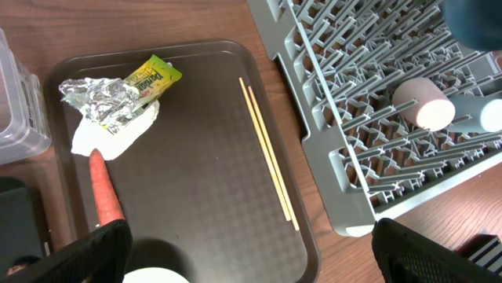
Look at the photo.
**Where should a text box go to avoid covering the carrot, left or right?**
right

**If the screen darkens row by row starting at the top, which of the carrot or the yellow packet at pixel x=153, y=75 goes dark first?**
the yellow packet

**Stitching this image onto the left end of a panorama, would the carrot sit nearer the stitch line than the far edge?**
no

